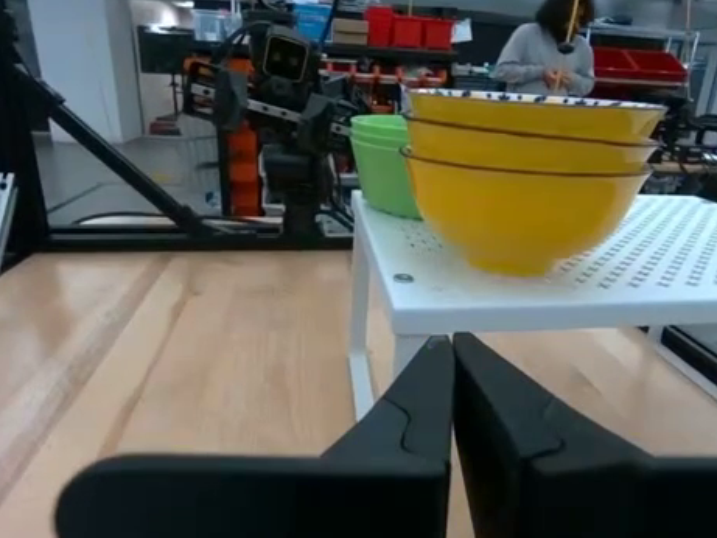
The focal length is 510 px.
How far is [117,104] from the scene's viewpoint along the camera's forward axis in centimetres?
479.2

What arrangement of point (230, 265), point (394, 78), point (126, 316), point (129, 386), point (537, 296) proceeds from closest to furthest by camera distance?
point (537, 296) → point (129, 386) → point (126, 316) → point (230, 265) → point (394, 78)

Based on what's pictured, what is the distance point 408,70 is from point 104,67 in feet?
11.768

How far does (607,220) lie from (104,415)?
0.371 m

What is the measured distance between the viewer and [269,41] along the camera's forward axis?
55.1 cm

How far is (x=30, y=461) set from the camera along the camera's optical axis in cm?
34.6

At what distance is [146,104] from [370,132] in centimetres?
519.9

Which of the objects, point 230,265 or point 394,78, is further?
point 394,78

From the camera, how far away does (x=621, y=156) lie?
0.205 meters

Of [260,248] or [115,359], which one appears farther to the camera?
[260,248]

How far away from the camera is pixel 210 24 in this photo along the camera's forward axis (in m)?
2.655

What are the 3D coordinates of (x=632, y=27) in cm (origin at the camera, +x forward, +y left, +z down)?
(449.1, -256.4, -226.6)

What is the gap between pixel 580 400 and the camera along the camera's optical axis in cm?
41.1

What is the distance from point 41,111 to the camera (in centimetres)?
67.0

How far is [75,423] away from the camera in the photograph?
381 millimetres

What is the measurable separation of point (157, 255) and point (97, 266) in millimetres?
76

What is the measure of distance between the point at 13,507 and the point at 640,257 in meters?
0.391

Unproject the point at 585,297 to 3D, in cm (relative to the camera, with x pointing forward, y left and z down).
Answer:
(21.8, -10.2, 1.3)

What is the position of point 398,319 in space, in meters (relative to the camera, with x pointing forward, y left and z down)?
(0.204, -0.017, 0.020)

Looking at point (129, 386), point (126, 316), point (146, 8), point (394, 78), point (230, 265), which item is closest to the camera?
point (129, 386)

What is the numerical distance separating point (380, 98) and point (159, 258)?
1754mm

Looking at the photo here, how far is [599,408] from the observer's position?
0.402 metres

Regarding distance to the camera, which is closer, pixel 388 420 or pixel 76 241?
pixel 388 420
